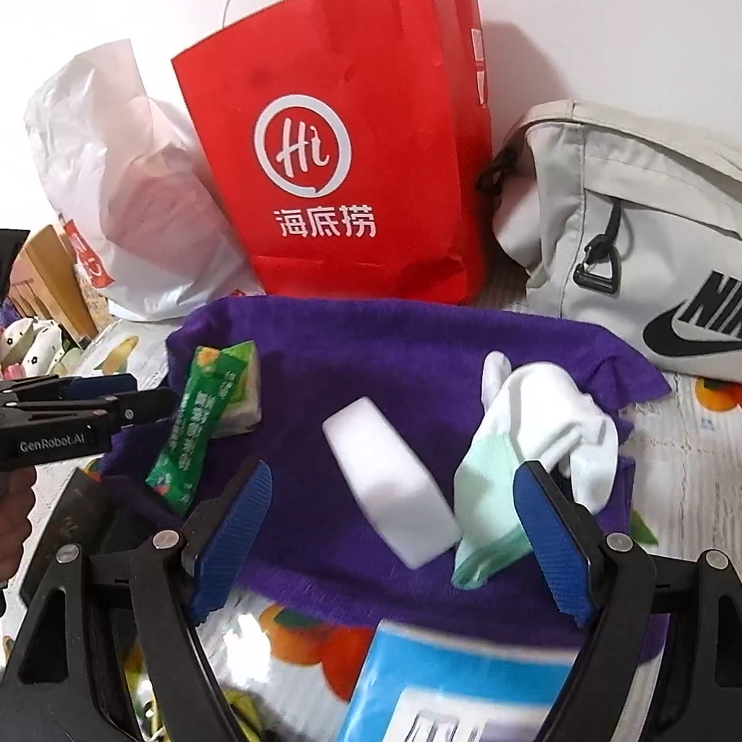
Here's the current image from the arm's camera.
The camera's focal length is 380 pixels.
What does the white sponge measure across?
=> approx. 0.034 m
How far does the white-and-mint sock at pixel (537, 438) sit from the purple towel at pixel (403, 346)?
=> approx. 0.144 m
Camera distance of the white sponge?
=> approx. 0.159 m
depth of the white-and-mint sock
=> approx. 0.166 m
